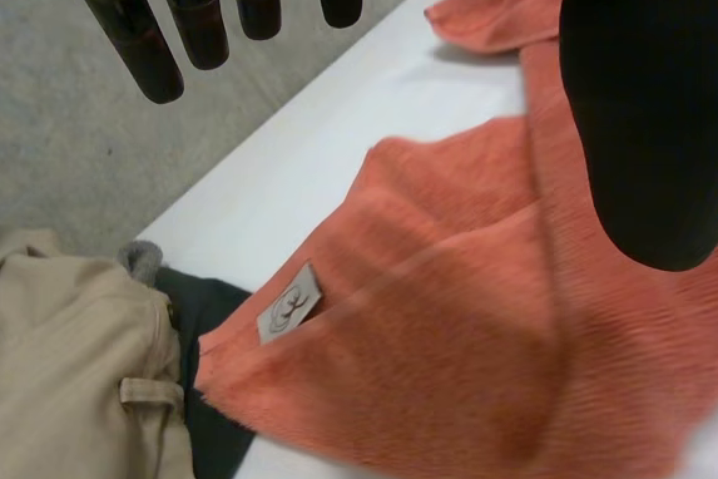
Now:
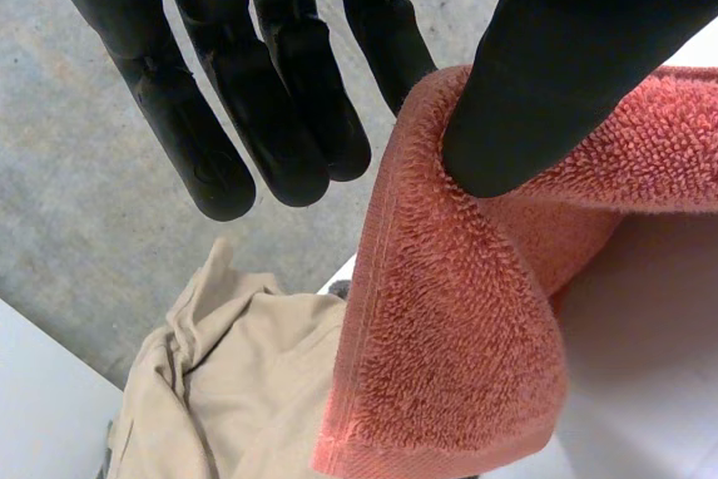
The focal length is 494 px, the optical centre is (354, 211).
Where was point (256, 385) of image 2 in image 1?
out of view
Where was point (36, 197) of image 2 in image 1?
out of view
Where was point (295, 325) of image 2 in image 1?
[53, 294]
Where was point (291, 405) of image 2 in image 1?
[16, 397]
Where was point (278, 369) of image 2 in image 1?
[22, 348]
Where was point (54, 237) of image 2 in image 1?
out of view
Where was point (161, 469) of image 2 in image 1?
out of view
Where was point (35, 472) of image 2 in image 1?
out of view
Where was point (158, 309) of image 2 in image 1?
out of view
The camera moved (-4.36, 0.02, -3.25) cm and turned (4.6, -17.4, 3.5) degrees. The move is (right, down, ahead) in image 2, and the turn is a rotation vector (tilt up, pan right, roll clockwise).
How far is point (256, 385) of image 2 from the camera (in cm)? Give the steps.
In image 1: out of view, so can't triangulate
Estimated depth ≈ 35.9 cm
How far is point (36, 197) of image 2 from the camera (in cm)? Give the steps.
In image 1: out of view, so can't triangulate
Estimated depth ≈ 61.7 cm
